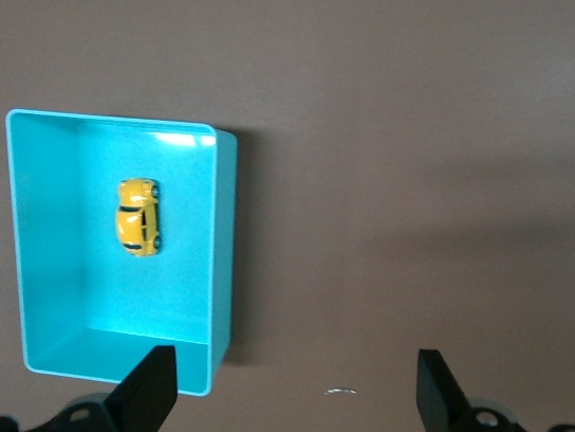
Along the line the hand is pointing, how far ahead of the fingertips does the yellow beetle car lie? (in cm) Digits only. 36.9
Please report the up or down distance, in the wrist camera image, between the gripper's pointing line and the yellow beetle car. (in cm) up 0.9
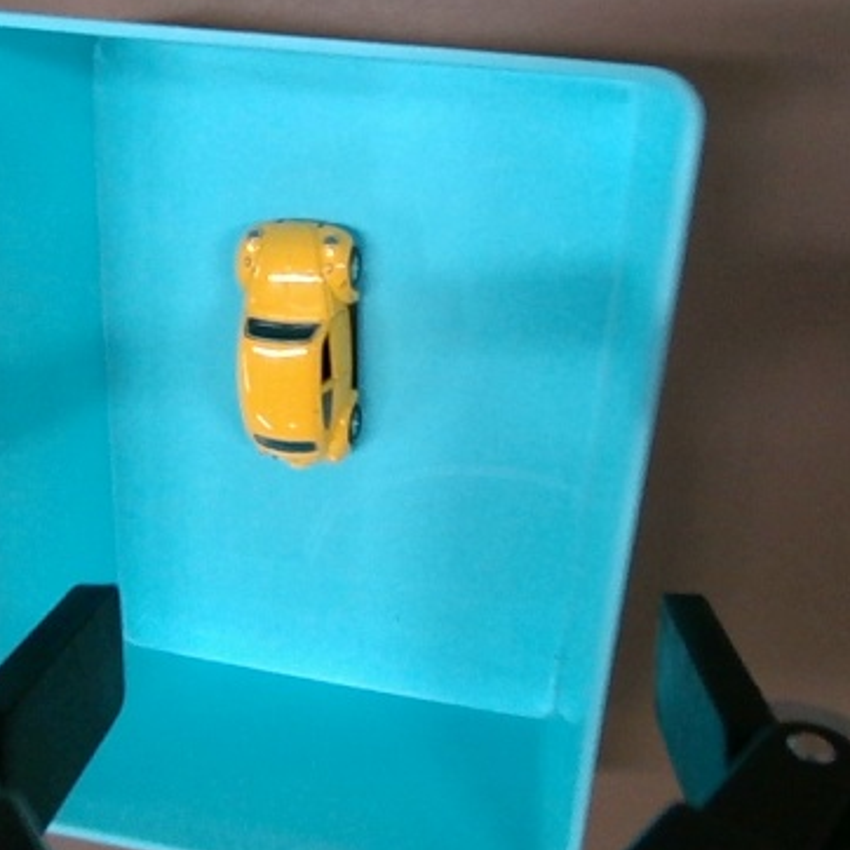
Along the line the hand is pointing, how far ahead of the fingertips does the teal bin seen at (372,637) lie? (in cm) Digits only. 26.7
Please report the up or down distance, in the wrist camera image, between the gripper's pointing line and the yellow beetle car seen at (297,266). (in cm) up 5.8
